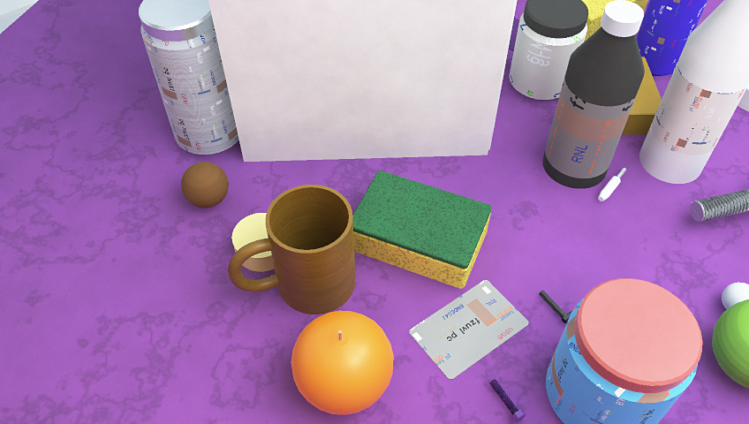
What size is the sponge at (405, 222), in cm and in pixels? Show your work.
Actual span ≈ 11.1 cm
Endpoints: (357, 205), (479, 248)
Span in the image = √((479 − 357)² + (248 − 205)²) = 129 px
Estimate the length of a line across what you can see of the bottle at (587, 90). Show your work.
Actual span ≈ 5.9 cm
Endpoints: (563, 82), (631, 105)
Span in the image = √((631 − 563)² + (105 − 82)²) = 72 px
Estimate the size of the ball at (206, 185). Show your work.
Actual span ≈ 4.1 cm
Endpoints: (181, 185), (228, 185)
Span in the image = 228 − 181 = 47 px
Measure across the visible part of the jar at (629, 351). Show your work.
Actual span ≈ 9.6 cm
Endpoints: (555, 351), (701, 351)
Span in the image = 701 − 555 = 146 px
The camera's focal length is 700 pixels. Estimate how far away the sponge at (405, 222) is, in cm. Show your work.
Depth = focal length × actual span / span in the image = 700 × 11.1 / 129 = 60.2 cm
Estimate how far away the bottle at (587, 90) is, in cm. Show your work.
Depth = focal length × actual span / span in the image = 700 × 5.9 / 72 = 57.4 cm
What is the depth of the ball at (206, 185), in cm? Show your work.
Depth = focal length × actual span / span in the image = 700 × 4.1 / 47 = 61.1 cm
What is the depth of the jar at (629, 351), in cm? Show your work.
Depth = focal length × actual span / span in the image = 700 × 9.6 / 146 = 46.0 cm
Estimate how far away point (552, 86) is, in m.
0.722
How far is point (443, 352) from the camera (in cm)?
56.0
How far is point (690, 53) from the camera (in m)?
0.580
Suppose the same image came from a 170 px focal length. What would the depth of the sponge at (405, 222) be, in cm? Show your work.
Depth = focal length × actual span / span in the image = 170 × 11.1 / 129 = 14.6 cm
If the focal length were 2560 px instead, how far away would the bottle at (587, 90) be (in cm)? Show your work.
Depth = focal length × actual span / span in the image = 2560 × 5.9 / 72 = 209.8 cm
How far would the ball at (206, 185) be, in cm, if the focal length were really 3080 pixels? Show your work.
Depth = focal length × actual span / span in the image = 3080 × 4.1 / 47 = 268.7 cm
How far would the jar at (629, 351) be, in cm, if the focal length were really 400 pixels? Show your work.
Depth = focal length × actual span / span in the image = 400 × 9.6 / 146 = 26.3 cm
